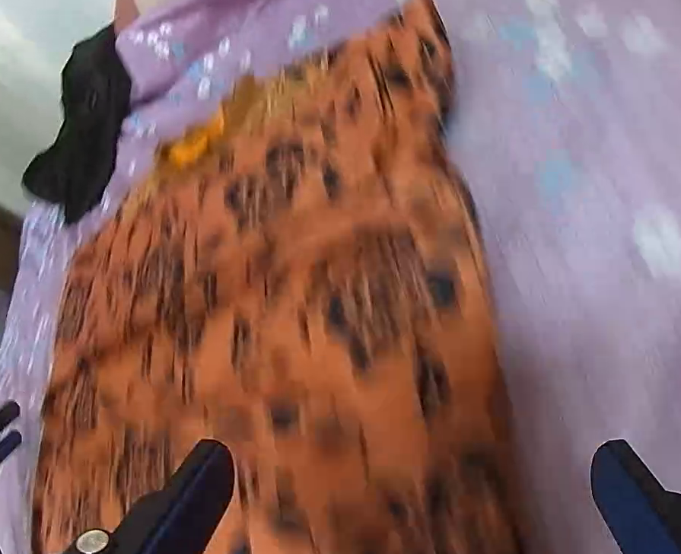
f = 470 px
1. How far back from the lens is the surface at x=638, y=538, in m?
Roughly 0.067 m.
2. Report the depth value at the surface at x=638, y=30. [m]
Estimated at 0.188 m.
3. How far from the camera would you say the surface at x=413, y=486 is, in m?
Roughly 0.160 m.
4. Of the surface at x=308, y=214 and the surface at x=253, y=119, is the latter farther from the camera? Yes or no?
yes
